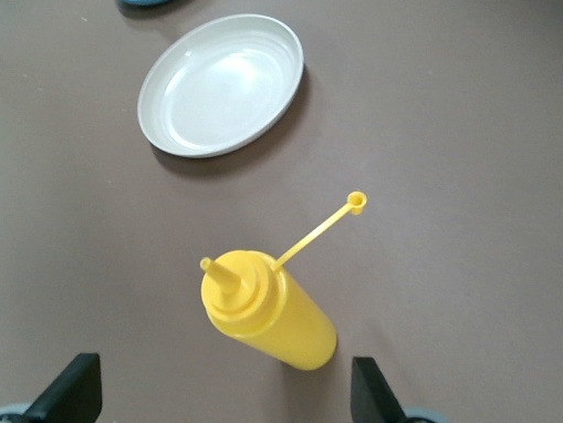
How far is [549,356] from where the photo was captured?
0.950ft

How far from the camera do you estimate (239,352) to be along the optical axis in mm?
351

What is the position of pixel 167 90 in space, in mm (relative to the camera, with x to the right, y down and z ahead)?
(-138, -147, 511)

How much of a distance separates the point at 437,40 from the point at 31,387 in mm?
522

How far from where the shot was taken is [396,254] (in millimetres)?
350

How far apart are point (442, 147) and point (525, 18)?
16.1cm

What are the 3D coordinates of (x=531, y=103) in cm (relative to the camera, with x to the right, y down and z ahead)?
(21.3, -9.2, 37.4)

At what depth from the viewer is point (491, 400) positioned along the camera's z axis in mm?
287

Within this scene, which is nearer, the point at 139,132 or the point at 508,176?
the point at 508,176

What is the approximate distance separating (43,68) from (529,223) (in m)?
0.676

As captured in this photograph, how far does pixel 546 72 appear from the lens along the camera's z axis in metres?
0.383

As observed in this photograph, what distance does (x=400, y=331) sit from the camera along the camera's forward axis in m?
0.323

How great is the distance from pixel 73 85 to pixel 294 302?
526 millimetres

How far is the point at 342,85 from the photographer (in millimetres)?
445

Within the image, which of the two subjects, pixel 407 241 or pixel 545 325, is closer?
pixel 545 325

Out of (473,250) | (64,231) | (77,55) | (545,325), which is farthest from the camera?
(77,55)

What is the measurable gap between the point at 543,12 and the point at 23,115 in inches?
25.59

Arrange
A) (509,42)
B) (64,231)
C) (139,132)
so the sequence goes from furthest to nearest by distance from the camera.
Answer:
(139,132) → (64,231) → (509,42)

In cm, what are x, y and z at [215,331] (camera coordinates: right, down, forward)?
(-5.7, 10.3, 36.6)

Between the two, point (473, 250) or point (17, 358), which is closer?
point (473, 250)

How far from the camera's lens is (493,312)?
1.019 ft

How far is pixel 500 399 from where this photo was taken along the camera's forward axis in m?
0.286

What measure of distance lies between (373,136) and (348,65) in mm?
97
